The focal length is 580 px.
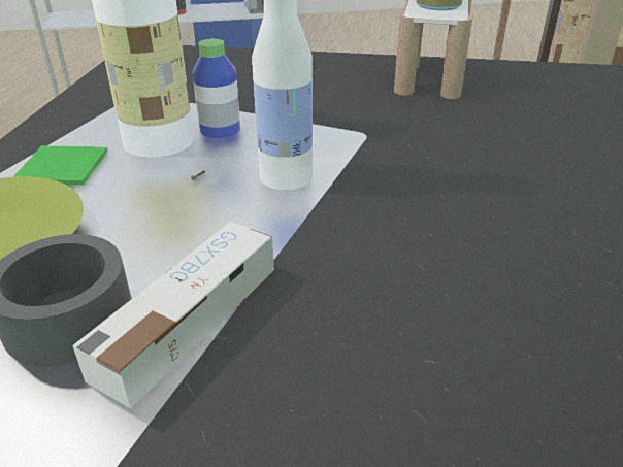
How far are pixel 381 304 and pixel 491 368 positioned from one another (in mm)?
102

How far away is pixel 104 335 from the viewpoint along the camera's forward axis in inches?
15.90

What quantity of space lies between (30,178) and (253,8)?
1342 mm

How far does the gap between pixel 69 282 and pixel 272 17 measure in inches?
11.91

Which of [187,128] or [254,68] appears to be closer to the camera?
[254,68]

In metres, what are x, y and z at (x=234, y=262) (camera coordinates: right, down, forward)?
(-0.062, 0.023, 0.470)

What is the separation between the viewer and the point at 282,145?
604 mm

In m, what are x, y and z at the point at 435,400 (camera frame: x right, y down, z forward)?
(0.087, 0.116, 0.405)

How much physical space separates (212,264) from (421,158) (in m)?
0.329

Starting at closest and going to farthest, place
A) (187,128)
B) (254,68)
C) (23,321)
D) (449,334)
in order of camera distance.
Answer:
(23,321) → (449,334) → (254,68) → (187,128)

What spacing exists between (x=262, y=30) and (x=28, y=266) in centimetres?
29.9

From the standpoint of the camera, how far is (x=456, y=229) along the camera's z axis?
22.57 inches

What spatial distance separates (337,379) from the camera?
16.56 inches

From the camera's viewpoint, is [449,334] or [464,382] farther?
[449,334]

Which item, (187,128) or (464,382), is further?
(187,128)

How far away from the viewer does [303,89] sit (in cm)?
57.8

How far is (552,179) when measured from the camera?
65.1 centimetres

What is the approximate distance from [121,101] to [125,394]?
1.276 ft

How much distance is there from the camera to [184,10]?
1.796 m

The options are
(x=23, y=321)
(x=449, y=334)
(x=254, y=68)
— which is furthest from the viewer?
(x=254, y=68)

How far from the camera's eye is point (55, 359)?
16.90 inches

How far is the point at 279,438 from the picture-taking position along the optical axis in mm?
381

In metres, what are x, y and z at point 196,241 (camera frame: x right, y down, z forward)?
(-0.110, 0.008, 0.558)
